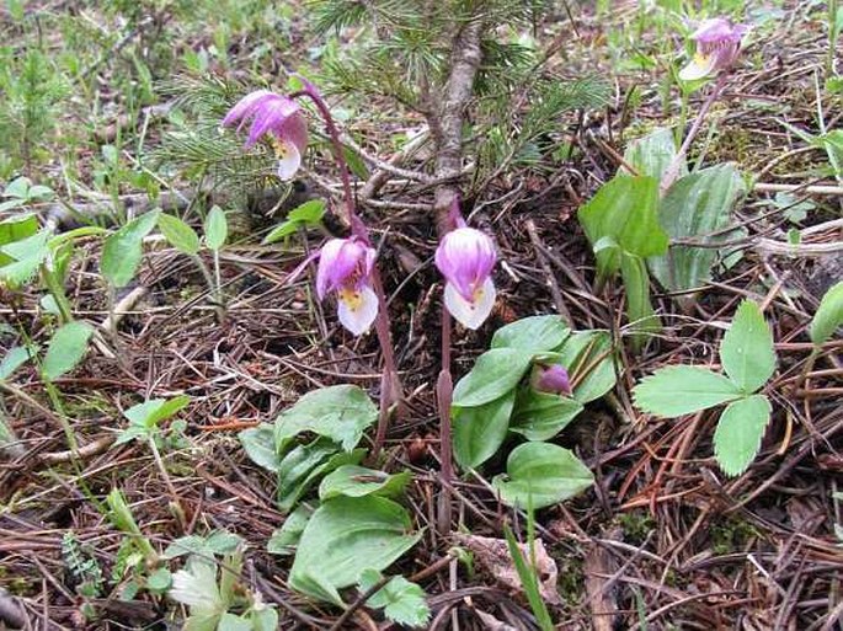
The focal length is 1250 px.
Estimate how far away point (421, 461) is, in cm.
32.0
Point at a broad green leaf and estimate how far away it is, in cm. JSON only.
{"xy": [348, 544], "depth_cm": 29.0}
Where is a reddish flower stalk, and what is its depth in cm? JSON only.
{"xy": [374, 273], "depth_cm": 29.1}
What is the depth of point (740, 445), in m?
0.28
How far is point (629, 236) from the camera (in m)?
0.33
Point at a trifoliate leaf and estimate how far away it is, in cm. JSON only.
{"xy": [683, 391], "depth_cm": 28.4}
